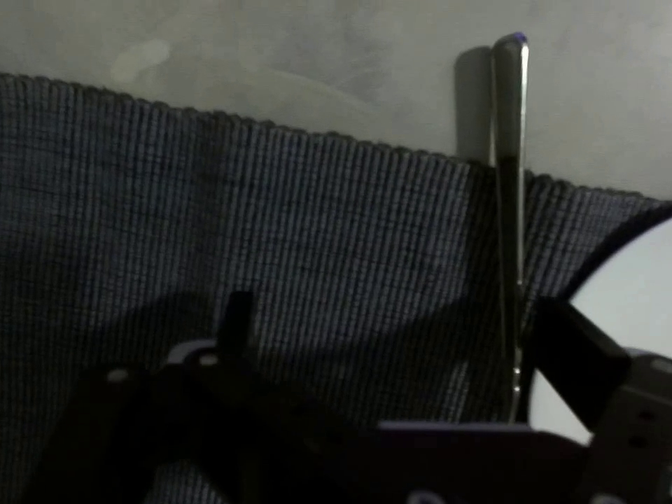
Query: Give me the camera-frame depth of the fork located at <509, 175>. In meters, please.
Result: 0.170 meters
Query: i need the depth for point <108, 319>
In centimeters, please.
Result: 18.3 centimeters
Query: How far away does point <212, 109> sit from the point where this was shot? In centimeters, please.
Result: 17.3 centimeters
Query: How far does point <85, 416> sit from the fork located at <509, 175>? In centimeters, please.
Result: 14.0 centimeters
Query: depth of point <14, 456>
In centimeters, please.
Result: 19.6 centimeters
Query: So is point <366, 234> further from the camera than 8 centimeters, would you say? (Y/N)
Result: Y
